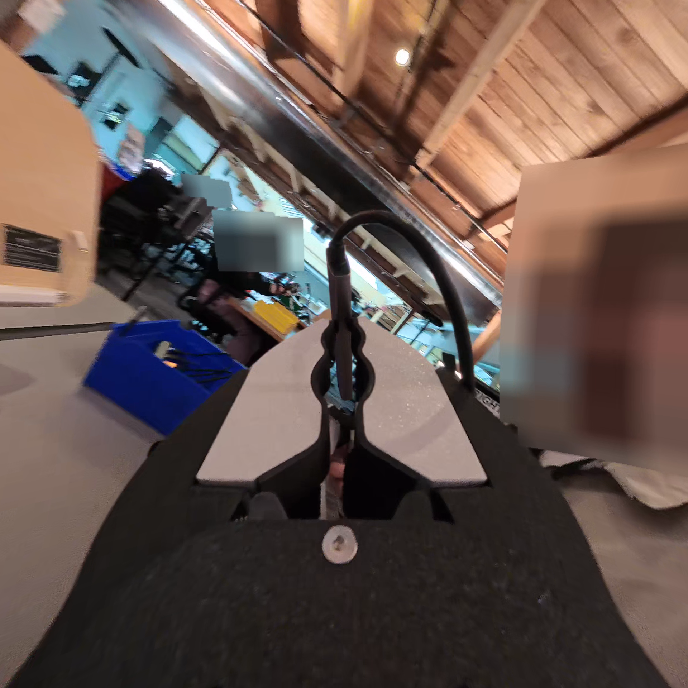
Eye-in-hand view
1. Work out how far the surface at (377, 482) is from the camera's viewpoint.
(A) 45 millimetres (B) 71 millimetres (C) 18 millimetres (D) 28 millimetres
B
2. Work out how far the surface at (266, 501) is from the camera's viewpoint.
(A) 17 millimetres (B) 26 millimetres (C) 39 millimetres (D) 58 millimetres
D
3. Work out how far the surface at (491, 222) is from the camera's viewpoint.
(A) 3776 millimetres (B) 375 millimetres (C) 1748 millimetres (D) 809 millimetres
A
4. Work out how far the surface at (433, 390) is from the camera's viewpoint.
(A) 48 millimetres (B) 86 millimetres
B
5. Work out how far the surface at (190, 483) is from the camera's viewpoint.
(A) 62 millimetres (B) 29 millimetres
A
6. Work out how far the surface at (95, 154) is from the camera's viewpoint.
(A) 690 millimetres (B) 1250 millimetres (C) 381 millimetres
C
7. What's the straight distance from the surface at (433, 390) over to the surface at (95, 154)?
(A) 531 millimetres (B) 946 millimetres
A
